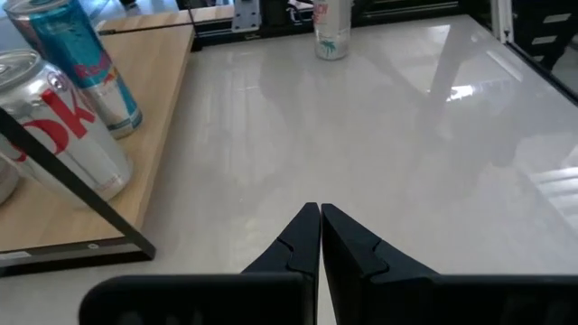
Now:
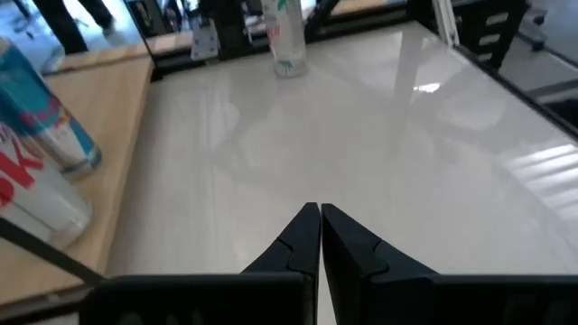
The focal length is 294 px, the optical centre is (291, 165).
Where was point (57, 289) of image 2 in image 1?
[97, 239]
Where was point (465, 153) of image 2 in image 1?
[508, 156]
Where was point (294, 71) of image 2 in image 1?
[336, 54]
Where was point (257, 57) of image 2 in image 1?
[298, 37]
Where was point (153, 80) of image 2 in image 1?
[192, 50]
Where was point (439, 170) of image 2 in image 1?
[479, 169]
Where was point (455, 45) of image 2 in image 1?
[508, 42]
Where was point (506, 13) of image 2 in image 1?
[567, 15]
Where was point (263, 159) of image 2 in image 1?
[297, 139]
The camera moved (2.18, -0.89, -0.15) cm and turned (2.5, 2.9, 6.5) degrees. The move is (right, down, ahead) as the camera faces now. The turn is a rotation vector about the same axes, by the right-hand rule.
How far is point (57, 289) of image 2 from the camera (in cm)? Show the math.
In image 1: (97, 239)
Lens distortion: small
Without the rotation = (97, 239) rotated by (-2.5, -2.9, -6.5) degrees = (83, 279)
Parallax in x = 83 − 57 = 26 px
Pixels from centre = 83 − 291 = -208 px
Depth = (focal length × move right − pixels from centre × move ahead) ÷ parallax = (294 × 2.18 − (-208) × (-0.15)) ÷ 26 = (640.92 − 31.2) ÷ 26 = 609.72 ÷ 26 = 23.5 cm
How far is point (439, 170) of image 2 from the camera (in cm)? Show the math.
In image 1: (479, 169)
Lens distortion: small
Without the rotation = (479, 169) rotated by (-2.5, -2.9, -6.5) degrees = (459, 162)
Parallax in x = 459 − 439 = 20 px
Pixels from centre = 459 − 291 = 168 px
Depth = (focal length × move right − pixels from centre × move ahead) ÷ parallax = (294 × 2.18 − 168 × (-0.15)) ÷ 20 = (640.92 − (-25.2)) ÷ 20 = 666.12 ÷ 20 = 33.3 cm
